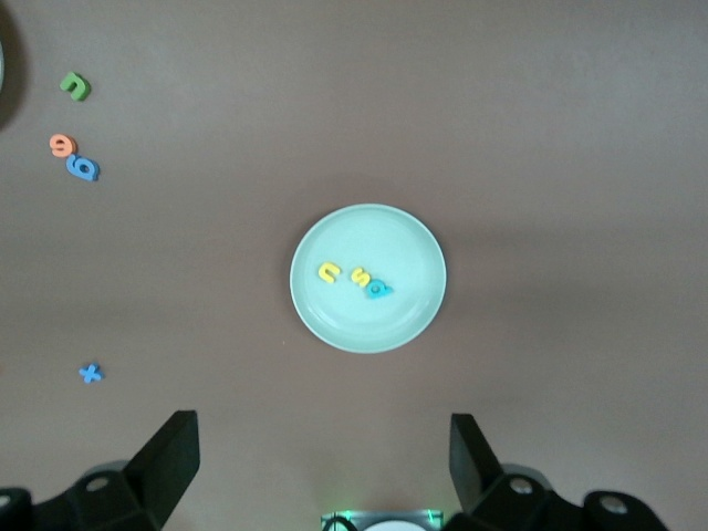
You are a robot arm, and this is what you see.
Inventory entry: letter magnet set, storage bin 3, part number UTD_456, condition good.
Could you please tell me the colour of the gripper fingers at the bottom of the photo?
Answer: Black
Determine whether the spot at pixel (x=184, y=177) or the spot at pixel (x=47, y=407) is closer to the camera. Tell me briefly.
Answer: The spot at pixel (x=184, y=177) is the nearer one.
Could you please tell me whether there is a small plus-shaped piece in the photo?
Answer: Yes, there is a small plus-shaped piece.
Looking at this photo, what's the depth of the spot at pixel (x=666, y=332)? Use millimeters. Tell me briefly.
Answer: Its depth is about 605 mm.
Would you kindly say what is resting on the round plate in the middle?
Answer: Three small letter-shaped pieces are on the plate.
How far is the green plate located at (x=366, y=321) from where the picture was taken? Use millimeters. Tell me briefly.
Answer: I'd estimate 581 mm.
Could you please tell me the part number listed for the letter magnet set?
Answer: UTD_456
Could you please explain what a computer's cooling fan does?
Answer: It moves air through the computer to carry heat away from its parts.
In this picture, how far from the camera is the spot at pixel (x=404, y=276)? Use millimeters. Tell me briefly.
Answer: The depth is 564 mm.
